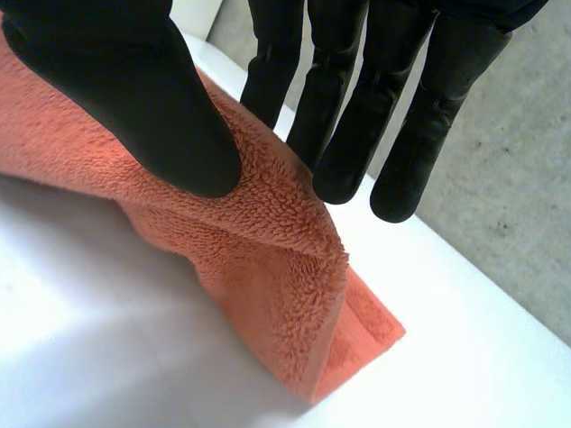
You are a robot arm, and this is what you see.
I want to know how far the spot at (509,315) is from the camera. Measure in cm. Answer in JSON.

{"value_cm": 50.1}

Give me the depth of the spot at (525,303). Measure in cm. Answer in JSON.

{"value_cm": 54.2}

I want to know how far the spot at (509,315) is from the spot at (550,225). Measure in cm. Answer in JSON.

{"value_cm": 14.6}

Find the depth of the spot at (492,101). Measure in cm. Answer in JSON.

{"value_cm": 54.5}

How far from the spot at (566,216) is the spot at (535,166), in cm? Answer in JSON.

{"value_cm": 8.3}

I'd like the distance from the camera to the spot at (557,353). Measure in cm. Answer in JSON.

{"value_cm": 48.2}

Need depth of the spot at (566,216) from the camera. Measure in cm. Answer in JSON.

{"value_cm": 50.5}

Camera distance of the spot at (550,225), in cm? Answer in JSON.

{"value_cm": 51.6}

